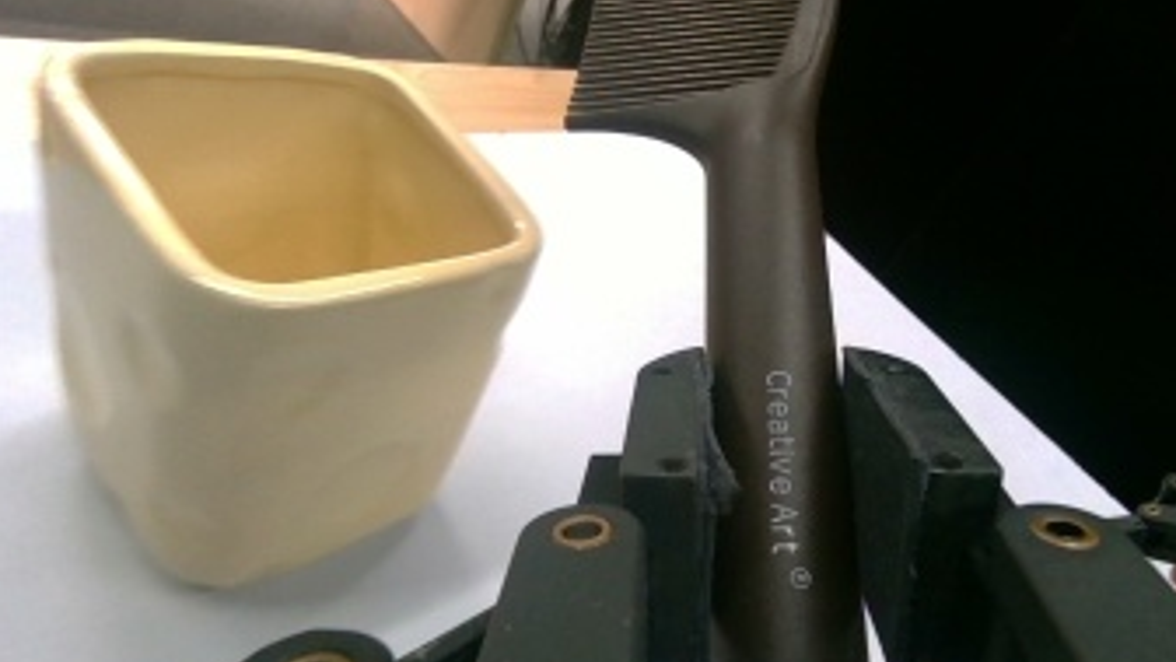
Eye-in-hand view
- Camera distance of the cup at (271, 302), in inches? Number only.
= 5.2
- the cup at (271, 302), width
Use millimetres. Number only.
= 112
